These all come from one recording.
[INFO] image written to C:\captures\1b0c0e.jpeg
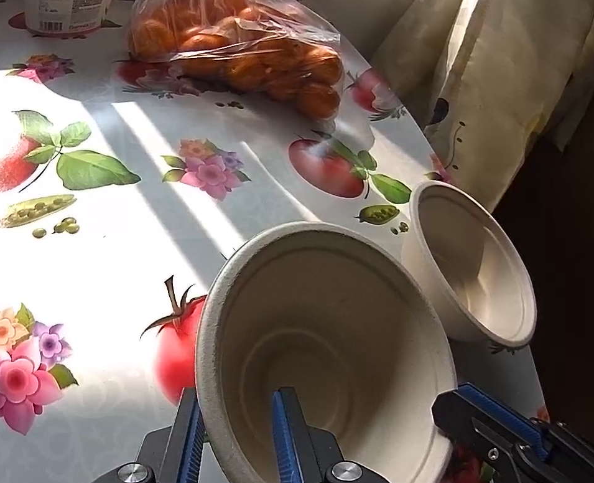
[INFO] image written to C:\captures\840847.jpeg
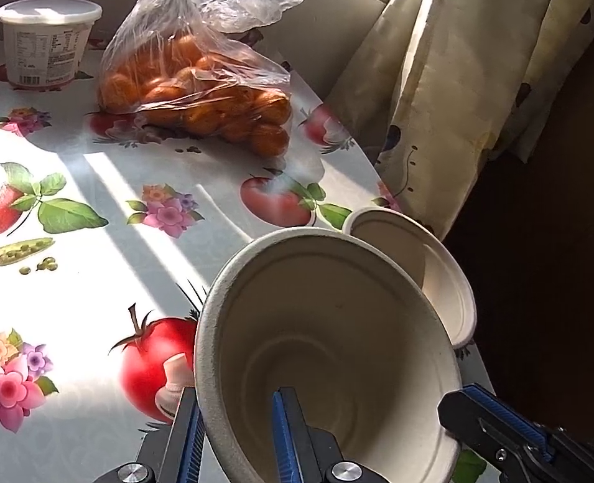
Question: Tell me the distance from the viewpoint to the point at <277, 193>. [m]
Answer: 0.360 meters

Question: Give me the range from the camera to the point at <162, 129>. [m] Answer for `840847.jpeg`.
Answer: 0.356 meters

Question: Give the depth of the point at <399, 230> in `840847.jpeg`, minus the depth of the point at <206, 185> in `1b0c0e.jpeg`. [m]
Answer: 0.092 meters

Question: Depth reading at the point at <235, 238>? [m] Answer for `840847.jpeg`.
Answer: 0.293 meters

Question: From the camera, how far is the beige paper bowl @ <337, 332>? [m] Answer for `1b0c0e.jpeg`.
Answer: 0.187 meters

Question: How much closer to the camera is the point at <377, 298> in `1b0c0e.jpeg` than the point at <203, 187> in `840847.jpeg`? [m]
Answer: 0.134 meters

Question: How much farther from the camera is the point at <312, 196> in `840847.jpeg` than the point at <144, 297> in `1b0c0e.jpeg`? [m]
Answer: 0.211 meters

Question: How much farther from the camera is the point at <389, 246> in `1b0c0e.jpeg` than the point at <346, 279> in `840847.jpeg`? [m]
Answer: 0.101 meters

